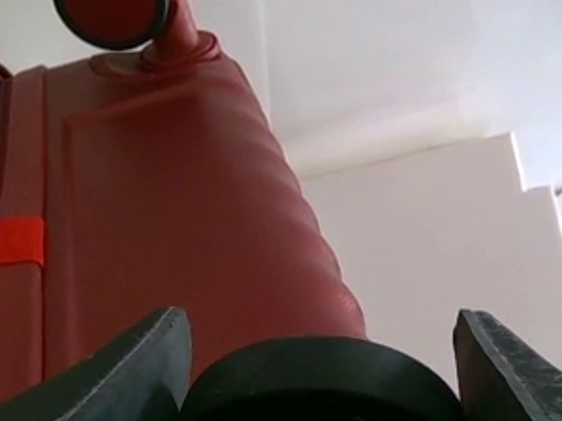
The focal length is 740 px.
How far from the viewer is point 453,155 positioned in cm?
98.2

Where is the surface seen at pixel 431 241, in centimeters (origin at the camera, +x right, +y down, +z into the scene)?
(20.5, 4.3, 98.8)

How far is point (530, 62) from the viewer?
0.91 metres

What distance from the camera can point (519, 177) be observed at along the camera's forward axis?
95.0 centimetres

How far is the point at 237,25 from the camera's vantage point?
0.66 m

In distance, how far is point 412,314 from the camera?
98.8cm

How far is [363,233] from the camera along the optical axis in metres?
1.02

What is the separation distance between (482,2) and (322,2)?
7.00 inches

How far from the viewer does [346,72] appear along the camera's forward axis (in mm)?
814

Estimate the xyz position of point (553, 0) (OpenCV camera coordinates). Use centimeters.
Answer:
(28.7, -22.1, 75.8)

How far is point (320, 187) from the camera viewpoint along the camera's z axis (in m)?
1.04

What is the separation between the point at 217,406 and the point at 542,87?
979mm

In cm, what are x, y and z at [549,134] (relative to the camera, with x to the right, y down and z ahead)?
(46.0, -13.0, 122.5)

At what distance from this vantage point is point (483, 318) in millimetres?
130
